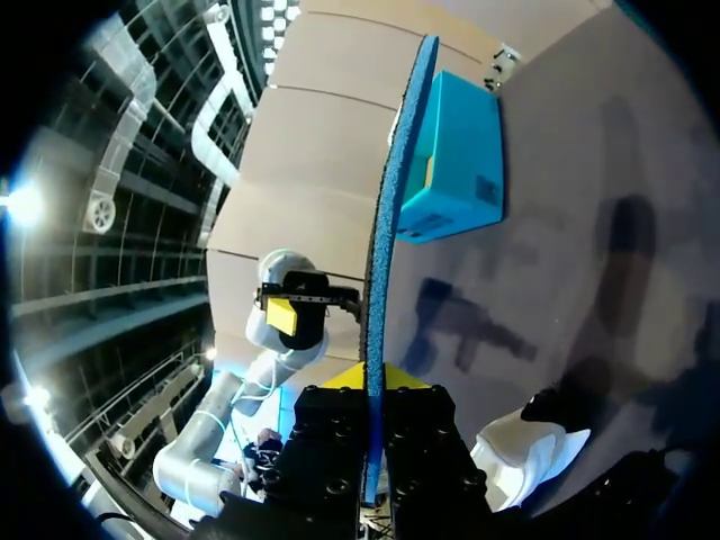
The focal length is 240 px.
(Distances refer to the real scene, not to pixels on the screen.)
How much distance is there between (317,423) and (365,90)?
6.781 feet

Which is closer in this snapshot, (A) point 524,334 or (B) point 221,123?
(A) point 524,334

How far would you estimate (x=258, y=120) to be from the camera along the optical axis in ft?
4.631

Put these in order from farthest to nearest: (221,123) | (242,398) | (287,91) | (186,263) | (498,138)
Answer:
(186,263), (221,123), (287,91), (242,398), (498,138)

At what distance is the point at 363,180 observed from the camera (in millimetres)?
1753

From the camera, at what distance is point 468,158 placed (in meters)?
0.324

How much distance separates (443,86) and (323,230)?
56.29 inches

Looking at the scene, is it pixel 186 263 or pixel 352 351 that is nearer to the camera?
pixel 352 351

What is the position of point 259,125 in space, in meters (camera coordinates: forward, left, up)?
(1.428, 0.924, 1.200)

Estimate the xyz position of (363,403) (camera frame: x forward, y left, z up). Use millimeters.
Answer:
(79, 4, -47)

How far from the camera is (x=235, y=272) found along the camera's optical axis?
149.2 centimetres

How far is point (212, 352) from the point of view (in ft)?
18.181

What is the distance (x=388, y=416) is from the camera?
7.4 cm

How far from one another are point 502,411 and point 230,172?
6758 mm

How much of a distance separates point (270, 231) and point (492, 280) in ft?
5.078

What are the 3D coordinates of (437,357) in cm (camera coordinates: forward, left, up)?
(46.3, -12.7, -16.7)

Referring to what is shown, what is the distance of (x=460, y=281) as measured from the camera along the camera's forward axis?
1.445ft

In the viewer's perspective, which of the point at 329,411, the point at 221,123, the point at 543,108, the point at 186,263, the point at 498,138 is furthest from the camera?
the point at 186,263

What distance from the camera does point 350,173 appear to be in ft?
5.627

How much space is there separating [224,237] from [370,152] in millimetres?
1275

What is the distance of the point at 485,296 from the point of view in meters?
0.359

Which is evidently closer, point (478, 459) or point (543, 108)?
point (478, 459)

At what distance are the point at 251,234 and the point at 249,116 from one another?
5492 millimetres
